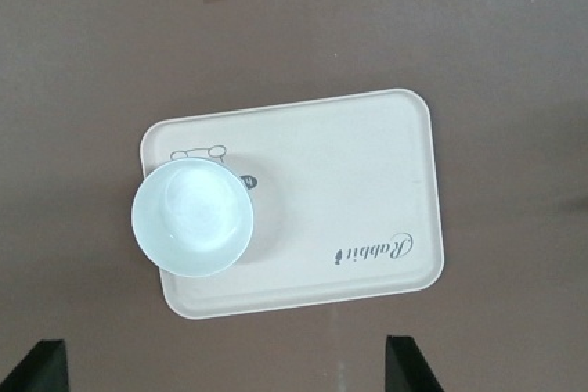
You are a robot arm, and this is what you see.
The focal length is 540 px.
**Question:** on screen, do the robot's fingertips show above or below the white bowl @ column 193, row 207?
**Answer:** Below.

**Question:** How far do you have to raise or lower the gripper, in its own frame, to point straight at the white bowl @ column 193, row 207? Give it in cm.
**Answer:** Down 3.8 centimetres.

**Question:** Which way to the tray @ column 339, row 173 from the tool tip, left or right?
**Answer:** Right.

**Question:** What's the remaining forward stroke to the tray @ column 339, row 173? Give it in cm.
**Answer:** Roughly 41.1 centimetres.

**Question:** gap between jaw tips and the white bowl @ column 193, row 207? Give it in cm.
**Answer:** Roughly 40.3 centimetres.

